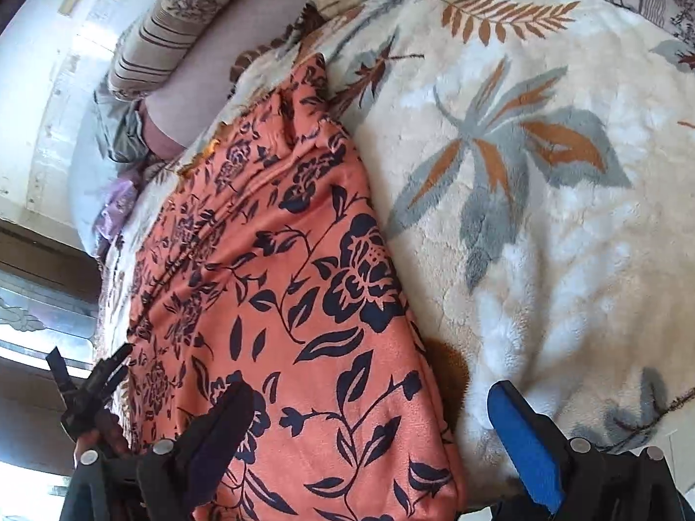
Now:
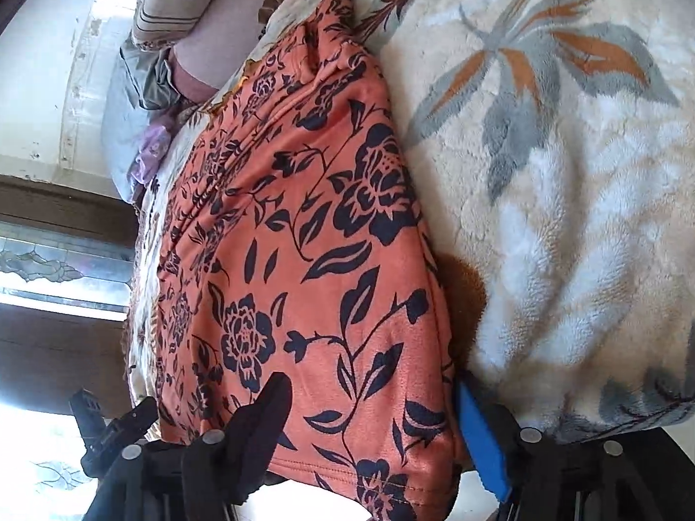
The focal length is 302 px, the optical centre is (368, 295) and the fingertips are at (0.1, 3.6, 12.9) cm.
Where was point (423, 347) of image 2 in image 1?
[422, 417]
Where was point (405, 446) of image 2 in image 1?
[414, 499]
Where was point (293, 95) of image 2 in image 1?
[269, 169]
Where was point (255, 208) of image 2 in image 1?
[236, 284]
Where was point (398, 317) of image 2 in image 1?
[395, 395]
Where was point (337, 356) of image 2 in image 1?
[336, 430]
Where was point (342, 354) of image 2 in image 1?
[341, 428]
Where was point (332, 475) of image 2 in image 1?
out of view
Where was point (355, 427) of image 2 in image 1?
[357, 490]
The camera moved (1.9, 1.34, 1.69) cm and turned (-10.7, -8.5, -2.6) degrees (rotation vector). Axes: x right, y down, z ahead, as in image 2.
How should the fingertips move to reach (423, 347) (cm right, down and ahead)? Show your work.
Same point in image 1: (422, 417)
Lens distortion: small
Without the rotation = (422, 417) rotated by (10.7, 8.5, 2.6) degrees = (461, 362)
Parallax in x = 461 − 423 = 38 px
Pixels from centre = 461 − 368 = 93 px
Depth = (focal length × move right − pixels from centre × move ahead) ÷ parallax = (302 × 1.9 − 93 × 1.69) ÷ 38 = (573.8 − 157.17) ÷ 38 = 416.63 ÷ 38 = 11.0 cm
Right of the camera = (x − centre x) × depth ÷ focal length = (423 − 368) × 11.0 ÷ 302 = 2.0 cm
Down from the camera = (y − centre y) × depth ÷ focal length = (347 − 295) × 11.0 ÷ 302 = 1.9 cm
Offset = (right, down, depth) − fingertips = (2.0, 1.9, 11.0) − (0.1, 3.6, 12.9) = (1.9, -1.7, -1.9) cm
Between the fingers? no
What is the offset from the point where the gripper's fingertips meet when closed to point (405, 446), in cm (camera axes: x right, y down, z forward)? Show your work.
Same point in image 1: (414, 499)
Lens distortion: large, but it has little effect on this depth
Without the rotation = (414, 499) rotated by (10.7, 8.5, 2.6) degrees = (447, 433)
Parallax in x = 447 − 405 = 42 px
Pixels from centre = 447 − 368 = 79 px
Depth = (focal length × move right − pixels from centre × move ahead) ÷ parallax = (302 × 1.9 − 79 × 1.69) ÷ 42 = (573.8 − 133.51) ÷ 42 = 440.29 ÷ 42 = 10.5 cm
Right of the camera ≈ 1.4 cm
Down from the camera ≈ 5.8 cm
Offset = (right, down, depth) − fingertips = (1.4, 5.8, 10.5) − (0.1, 3.6, 12.9) = (1.3, 2.2, -2.4) cm
Between the fingers? maybe
